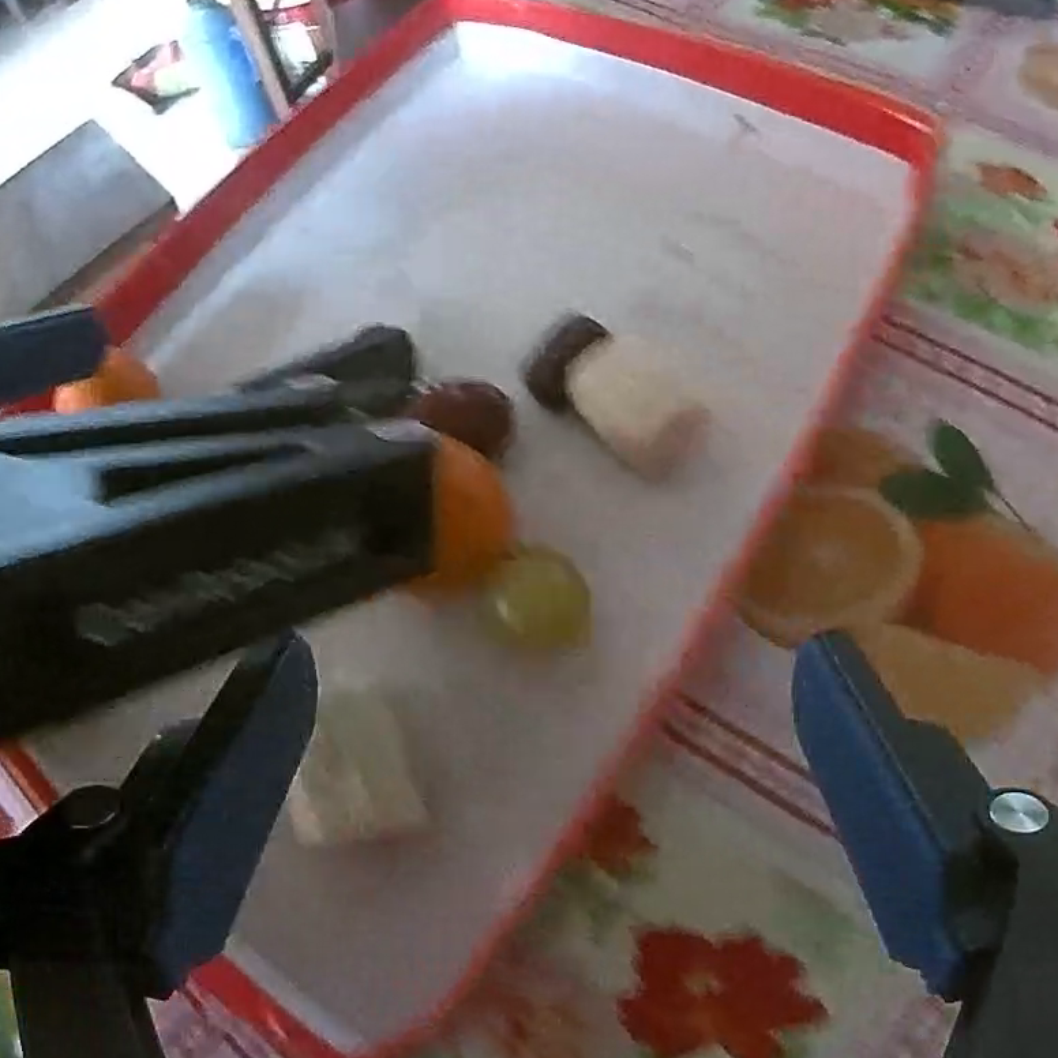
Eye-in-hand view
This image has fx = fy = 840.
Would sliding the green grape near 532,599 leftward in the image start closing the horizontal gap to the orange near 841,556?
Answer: No
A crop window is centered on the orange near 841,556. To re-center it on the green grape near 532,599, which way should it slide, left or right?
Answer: Left
